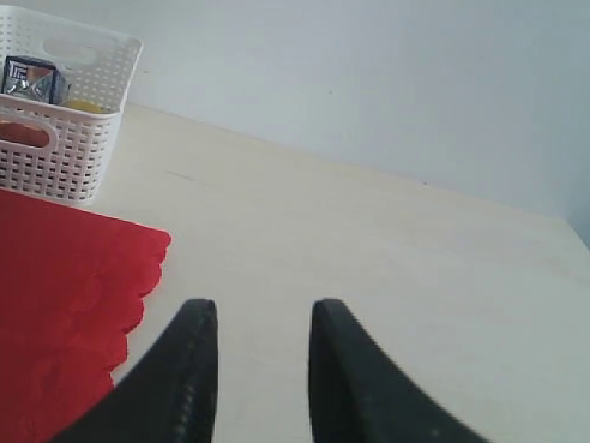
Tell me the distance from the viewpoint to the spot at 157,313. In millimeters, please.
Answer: Approximately 405 mm
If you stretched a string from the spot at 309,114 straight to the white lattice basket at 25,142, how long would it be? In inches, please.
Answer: Approximately 13.1 in
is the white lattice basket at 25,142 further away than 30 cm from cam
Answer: Yes
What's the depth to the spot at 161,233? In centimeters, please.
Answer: Approximately 45.5 cm
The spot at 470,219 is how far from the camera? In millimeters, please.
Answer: Approximately 685 mm
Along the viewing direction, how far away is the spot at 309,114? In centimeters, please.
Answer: Approximately 67.7 cm
